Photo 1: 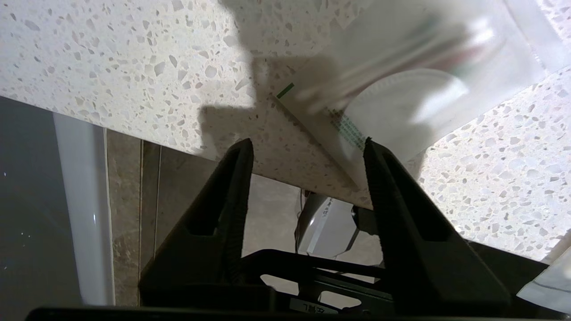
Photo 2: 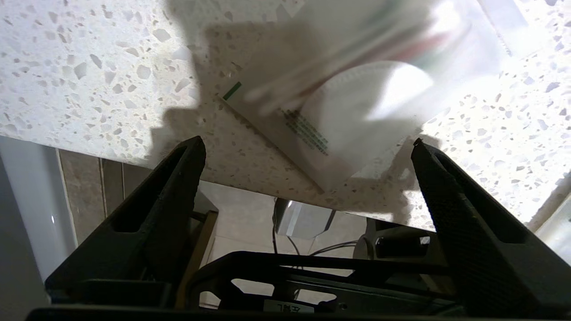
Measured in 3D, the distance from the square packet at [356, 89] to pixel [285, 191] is 61 mm.
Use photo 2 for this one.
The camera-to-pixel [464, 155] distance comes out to 132 mm.
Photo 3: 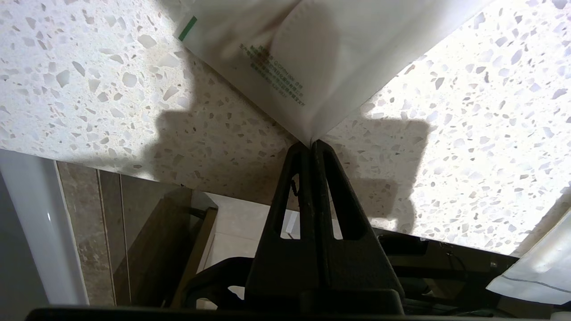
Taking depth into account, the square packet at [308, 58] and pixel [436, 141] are 65 mm apart.
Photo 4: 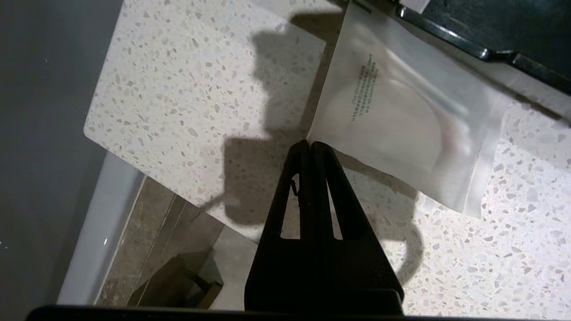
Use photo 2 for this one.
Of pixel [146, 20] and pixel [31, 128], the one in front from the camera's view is pixel [146, 20].
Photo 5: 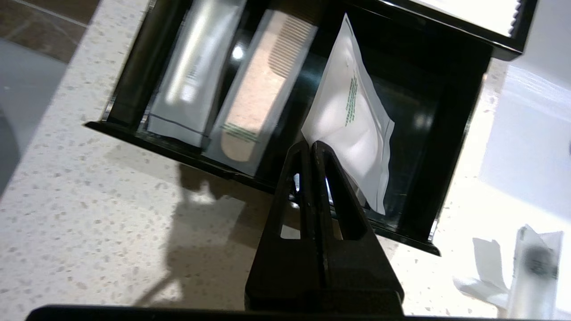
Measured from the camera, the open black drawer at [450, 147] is 177 mm away.
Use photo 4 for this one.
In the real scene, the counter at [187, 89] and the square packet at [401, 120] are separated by 128 mm, point to point.
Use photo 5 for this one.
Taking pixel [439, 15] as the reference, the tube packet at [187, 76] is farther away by 35 mm.
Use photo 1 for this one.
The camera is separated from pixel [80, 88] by 156 mm.
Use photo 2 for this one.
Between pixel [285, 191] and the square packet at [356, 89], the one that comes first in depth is the square packet at [356, 89].
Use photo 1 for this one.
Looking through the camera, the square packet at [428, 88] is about 128 mm away.
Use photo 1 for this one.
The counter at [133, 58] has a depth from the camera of 143 mm.
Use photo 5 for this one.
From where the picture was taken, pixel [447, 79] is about 203 mm away.
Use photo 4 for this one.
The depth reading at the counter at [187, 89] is 182 mm.
